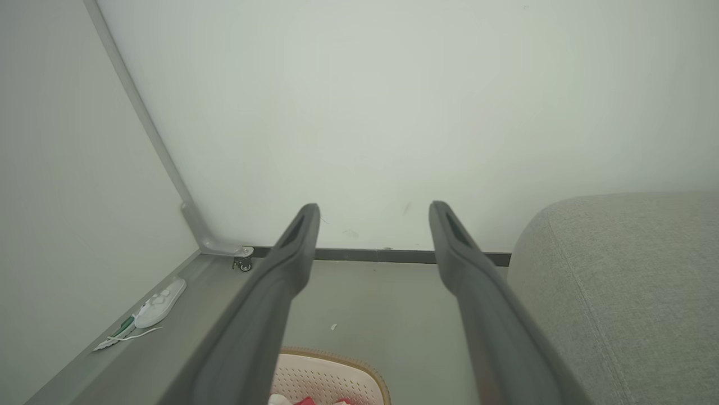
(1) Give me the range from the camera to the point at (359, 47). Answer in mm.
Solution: Approximately 539 millimeters.
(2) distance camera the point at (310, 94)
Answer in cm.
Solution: The camera is 61.4 centimeters from the point at (310, 94).
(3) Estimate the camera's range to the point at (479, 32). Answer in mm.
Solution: Close to 476 millimeters.
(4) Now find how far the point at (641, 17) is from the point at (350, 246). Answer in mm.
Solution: approx 756 millimeters
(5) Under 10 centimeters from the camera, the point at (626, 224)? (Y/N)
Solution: N
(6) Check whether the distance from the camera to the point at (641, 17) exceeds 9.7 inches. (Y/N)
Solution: Y
